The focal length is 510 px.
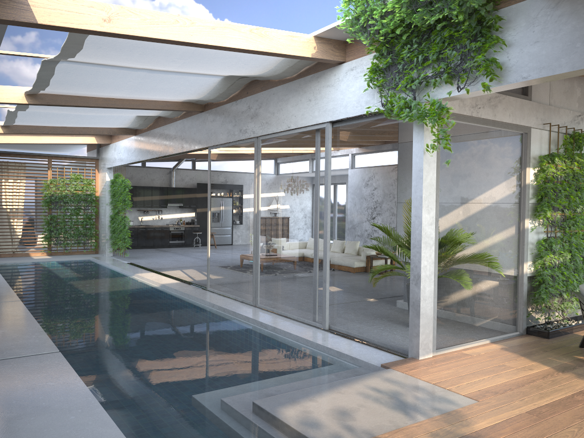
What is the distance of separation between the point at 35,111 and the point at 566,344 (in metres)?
10.3

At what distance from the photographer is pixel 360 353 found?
18.5 ft

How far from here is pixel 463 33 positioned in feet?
15.1

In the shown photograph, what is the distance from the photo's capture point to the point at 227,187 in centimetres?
899

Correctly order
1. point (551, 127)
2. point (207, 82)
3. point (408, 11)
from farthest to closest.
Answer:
point (207, 82), point (551, 127), point (408, 11)

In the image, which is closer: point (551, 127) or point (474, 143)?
point (474, 143)

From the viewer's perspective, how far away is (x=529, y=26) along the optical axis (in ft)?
14.2

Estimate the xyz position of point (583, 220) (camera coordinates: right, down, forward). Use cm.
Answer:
(395, 2, 686)

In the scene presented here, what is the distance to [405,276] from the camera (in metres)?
5.63

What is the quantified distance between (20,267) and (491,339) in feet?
38.6

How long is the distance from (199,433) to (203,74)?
18.3 ft

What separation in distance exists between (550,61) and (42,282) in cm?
1032

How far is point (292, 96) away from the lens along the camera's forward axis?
23.9 feet

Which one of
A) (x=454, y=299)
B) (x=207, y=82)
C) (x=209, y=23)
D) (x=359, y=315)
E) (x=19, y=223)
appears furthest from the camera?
(x=19, y=223)

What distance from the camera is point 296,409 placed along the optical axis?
3.99 metres

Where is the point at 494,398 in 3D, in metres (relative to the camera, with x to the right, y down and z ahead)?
(1.70, 1.52, 4.26)

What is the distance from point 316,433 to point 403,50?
380 cm

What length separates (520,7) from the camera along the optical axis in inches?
173

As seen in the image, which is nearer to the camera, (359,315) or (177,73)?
(359,315)

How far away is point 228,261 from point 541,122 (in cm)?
534

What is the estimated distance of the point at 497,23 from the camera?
14.7 feet

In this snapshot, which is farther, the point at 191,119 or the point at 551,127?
the point at 191,119

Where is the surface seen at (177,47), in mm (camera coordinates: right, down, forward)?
(-1319, -1983, 5833)
